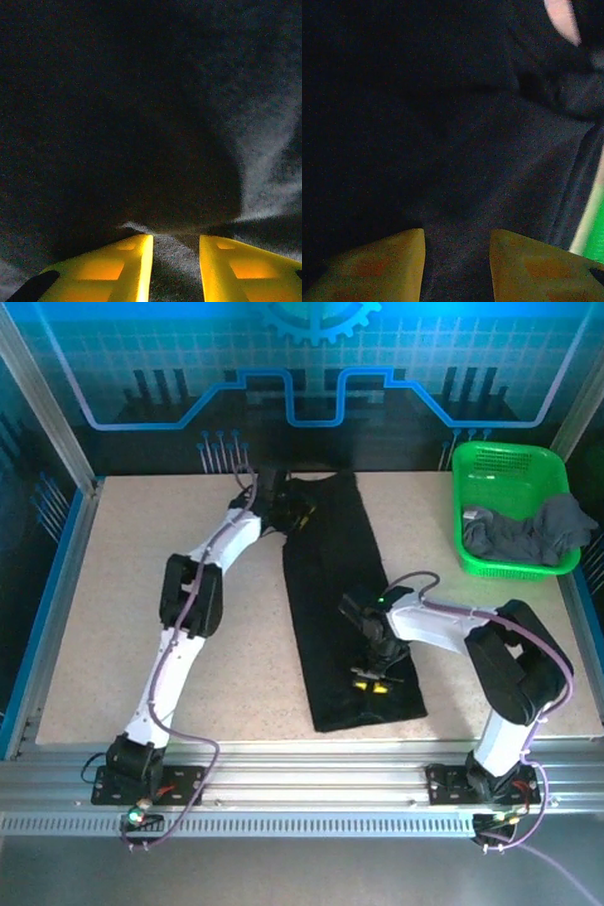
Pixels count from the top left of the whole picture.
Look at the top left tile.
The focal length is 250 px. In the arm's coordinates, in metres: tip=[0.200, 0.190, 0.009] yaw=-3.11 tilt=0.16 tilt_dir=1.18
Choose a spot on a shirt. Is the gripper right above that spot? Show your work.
Shirt: at (177, 182)
Where the gripper would land: (175, 241)
Gap right in the image: about 0.001 m
Gap up in the image: about 0.030 m
Image right, in the arm's axes = (cos(yaw), sin(yaw)) = (cos(-3.11), sin(-3.11)) = (-1.000, -0.032)
Image up, in the arm's axes = (-sin(yaw), cos(yaw)) = (0.032, -1.000)
Move = gap right * image right + gap up * image up = 0.001 * (-1.000, -0.032) + 0.030 * (0.032, -1.000) = (0.000, -0.030) m
Target = tip + move = (0.200, 0.190) + (0.000, -0.030) = (0.200, 0.160) m
Distance to move = sqrt(0.000^2 + (-0.030)^2) = 0.030 m
Lined up (within 0.02 m)? 0.030 >= 0.02, so no
